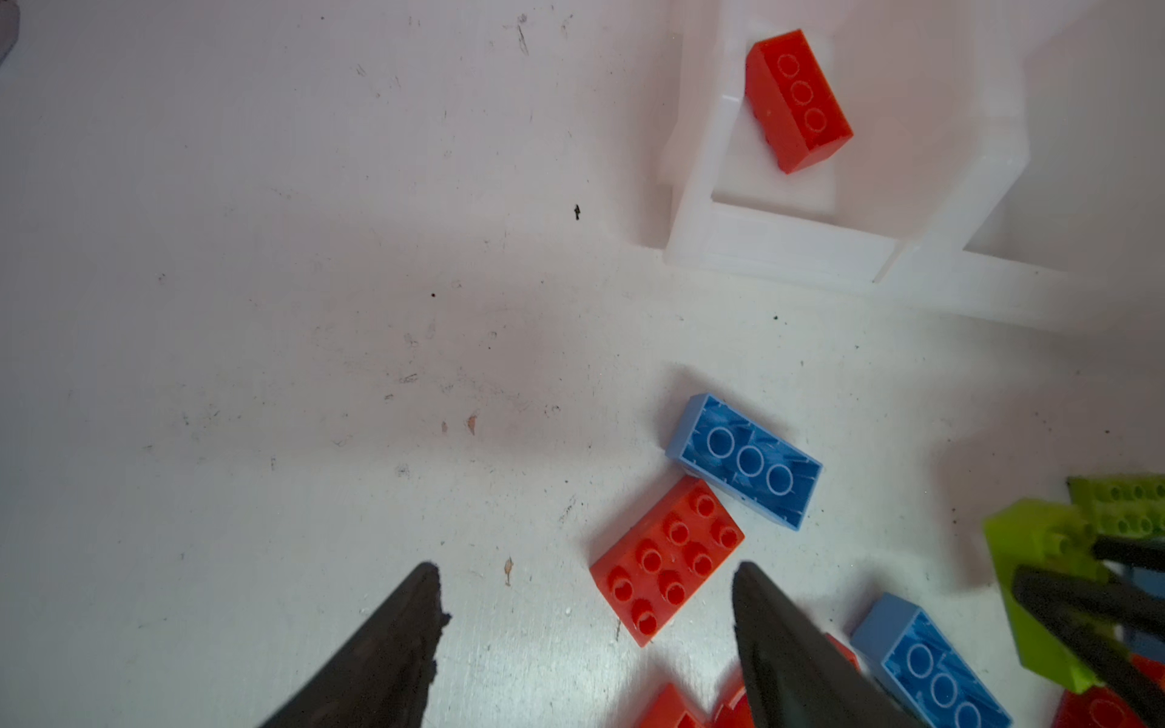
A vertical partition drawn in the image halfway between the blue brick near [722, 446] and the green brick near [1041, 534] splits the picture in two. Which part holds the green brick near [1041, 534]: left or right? right
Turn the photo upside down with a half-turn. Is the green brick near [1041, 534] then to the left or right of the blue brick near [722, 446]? left
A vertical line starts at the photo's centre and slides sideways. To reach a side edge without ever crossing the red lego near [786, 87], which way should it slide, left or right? left
